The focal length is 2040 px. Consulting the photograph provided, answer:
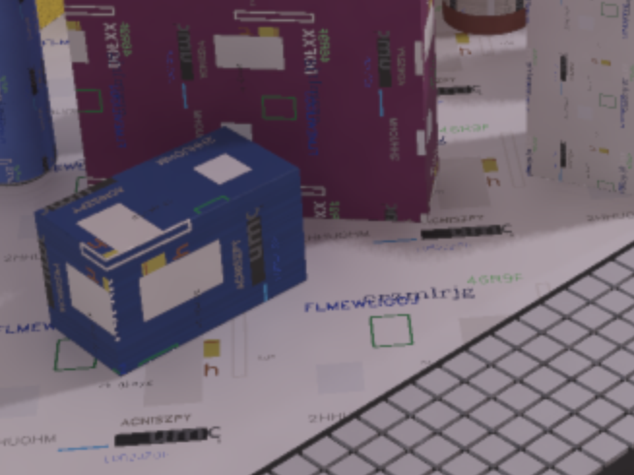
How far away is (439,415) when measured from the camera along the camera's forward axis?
1.003 metres

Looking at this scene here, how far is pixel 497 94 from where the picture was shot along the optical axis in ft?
4.277

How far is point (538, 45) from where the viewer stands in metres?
1.166

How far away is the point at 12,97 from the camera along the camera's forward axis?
3.952ft

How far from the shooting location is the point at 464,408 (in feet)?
3.302

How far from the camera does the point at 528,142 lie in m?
1.205

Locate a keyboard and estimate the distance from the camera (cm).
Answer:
[516,437], 98.5 cm
